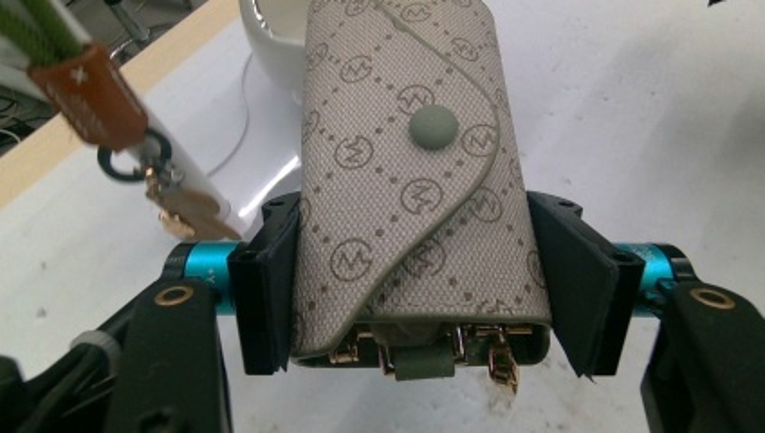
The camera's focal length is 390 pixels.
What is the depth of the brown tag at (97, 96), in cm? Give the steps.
Real size: about 2.2 cm
Edge pixels: (67, 117), (123, 80)
Size in pixels = sqrt((123 - 67)^2 + (117 - 80)^2) = 67 px
Distance = focal length * real size / size in pixels = 390 * 2.2 / 67 = 12.8 cm
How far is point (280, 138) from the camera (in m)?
0.26
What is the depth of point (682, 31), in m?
0.30
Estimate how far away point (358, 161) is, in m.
0.08
